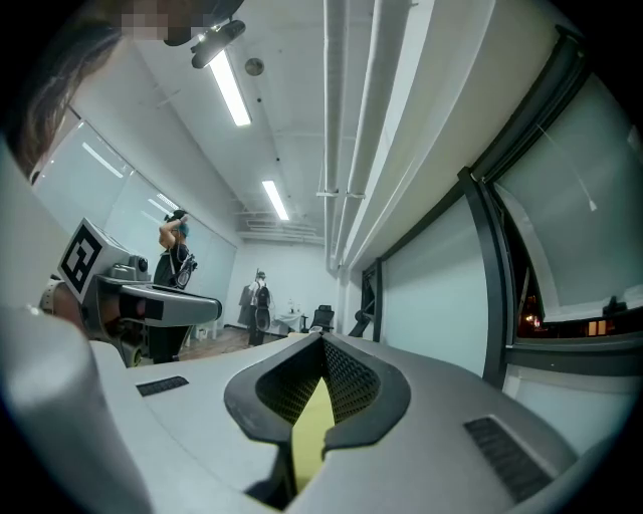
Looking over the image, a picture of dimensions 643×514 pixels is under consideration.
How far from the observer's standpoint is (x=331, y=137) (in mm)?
770

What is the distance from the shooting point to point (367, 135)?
2.383 ft

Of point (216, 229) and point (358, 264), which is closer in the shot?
point (358, 264)

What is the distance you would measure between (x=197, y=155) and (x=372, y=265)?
3858mm

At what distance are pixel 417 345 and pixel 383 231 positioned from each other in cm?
109.7

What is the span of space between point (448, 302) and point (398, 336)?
0.84 meters

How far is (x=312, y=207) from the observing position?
3398 mm

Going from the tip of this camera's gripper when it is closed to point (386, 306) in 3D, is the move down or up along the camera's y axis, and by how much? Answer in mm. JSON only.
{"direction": "down", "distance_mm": 619}

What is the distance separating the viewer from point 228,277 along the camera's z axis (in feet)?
11.80

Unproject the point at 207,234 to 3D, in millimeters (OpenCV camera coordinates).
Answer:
(-2448, -477, 2763)

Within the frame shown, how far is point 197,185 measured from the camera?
2281mm

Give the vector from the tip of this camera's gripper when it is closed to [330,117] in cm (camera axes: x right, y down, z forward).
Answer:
(4.8, -81.1, 54.8)

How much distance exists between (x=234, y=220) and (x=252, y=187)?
3.886ft

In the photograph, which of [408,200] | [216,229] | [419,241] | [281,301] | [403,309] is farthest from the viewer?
[281,301]

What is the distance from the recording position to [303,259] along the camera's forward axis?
4105mm

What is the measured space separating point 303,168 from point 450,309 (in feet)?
9.08

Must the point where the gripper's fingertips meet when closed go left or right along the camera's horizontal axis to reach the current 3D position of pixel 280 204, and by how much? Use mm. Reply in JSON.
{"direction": "left", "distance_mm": 791}

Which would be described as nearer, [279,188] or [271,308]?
[279,188]

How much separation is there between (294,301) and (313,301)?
492 millimetres

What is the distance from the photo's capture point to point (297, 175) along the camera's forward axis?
2.59 metres

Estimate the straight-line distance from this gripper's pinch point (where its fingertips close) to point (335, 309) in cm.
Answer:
365.5

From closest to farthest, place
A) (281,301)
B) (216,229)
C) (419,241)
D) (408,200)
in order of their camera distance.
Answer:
1. (408,200)
2. (419,241)
3. (216,229)
4. (281,301)

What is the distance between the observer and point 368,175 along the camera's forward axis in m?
1.02

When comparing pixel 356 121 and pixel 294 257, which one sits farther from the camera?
pixel 294 257

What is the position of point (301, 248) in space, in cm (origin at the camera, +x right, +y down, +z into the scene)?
(-57.5, -23.2, 419.5)

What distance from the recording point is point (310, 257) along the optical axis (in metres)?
4.13

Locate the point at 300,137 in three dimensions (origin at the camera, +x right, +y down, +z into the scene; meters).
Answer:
(-0.314, -1.744, 1.858)
